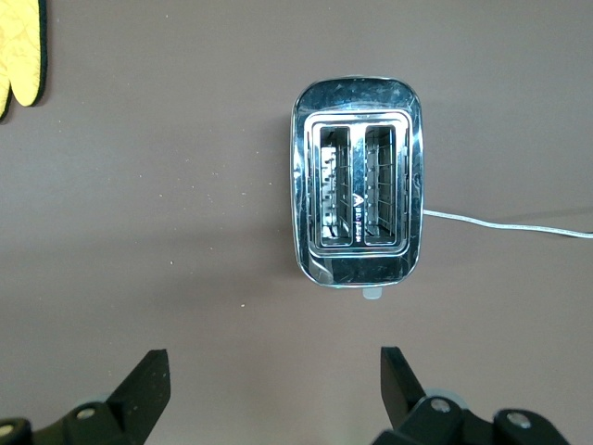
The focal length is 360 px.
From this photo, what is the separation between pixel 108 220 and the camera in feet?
2.001

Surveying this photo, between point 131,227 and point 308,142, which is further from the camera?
point 131,227

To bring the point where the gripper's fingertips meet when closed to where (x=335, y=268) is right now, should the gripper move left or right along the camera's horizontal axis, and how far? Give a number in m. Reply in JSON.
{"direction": "right", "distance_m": 0.055}

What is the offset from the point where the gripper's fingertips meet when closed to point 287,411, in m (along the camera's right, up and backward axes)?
(-0.009, -0.283, -0.489)

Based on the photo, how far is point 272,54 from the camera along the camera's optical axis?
1.873 feet

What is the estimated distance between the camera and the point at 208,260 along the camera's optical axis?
617 mm

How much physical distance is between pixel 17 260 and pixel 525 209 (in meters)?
0.878

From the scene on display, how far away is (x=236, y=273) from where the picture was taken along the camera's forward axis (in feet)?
2.033

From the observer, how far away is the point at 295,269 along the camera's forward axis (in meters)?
0.617

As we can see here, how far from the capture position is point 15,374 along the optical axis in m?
0.651

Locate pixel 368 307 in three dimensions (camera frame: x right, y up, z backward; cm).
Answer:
(12.1, -14.5, -62.4)

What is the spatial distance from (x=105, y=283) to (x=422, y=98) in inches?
24.50

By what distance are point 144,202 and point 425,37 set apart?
0.532 m

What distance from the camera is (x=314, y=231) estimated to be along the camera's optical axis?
1.399 ft

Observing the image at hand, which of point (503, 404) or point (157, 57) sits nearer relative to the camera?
point (157, 57)

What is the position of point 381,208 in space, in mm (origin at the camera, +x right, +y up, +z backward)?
(100, 19, -435)

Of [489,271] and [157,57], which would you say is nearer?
[157,57]

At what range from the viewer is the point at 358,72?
1.877ft

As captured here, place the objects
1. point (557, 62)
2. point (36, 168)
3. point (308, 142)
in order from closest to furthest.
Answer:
1. point (308, 142)
2. point (557, 62)
3. point (36, 168)

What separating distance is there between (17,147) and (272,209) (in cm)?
44.1

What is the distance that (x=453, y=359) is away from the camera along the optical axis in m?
0.634

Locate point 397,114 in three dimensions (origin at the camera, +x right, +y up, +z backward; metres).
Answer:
(0.110, 0.123, -0.402)

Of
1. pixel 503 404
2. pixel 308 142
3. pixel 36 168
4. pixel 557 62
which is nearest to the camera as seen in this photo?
pixel 308 142

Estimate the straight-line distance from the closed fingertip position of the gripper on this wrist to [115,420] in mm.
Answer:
72

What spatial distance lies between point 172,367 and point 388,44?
664mm

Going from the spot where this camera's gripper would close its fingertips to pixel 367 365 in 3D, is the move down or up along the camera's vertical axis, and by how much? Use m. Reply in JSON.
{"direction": "down", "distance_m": 0.194}

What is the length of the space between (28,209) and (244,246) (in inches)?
14.80
